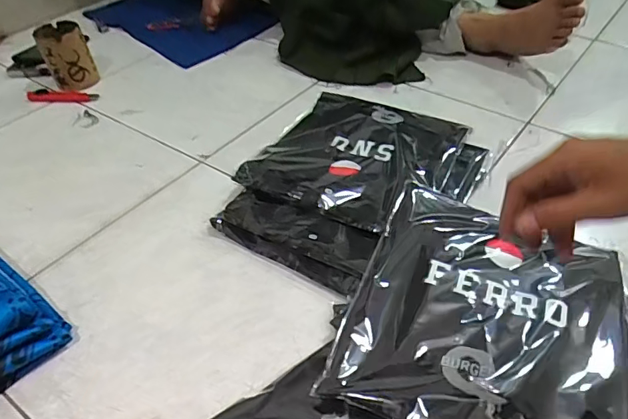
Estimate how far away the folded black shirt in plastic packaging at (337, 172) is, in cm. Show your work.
Opposite edges: (233, 179), (468, 128)
Actual size ≈ 37.8 cm
Size in pixels = √((468 − 233)² + (179 − 128)²) = 240 px
Focal length ≈ 490 px
Depth = focal length × actual size / size in pixels = 490 × 37.8 / 240 = 77.2 cm
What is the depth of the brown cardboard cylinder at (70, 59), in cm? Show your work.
Opposite edges: (57, 21), (83, 89)
Actual size ≈ 14.6 cm
Size in pixels = √((83 − 57)² + (89 − 21)²) = 73 px
Depth = focal length × actual size / size in pixels = 490 × 14.6 / 73 = 98.0 cm
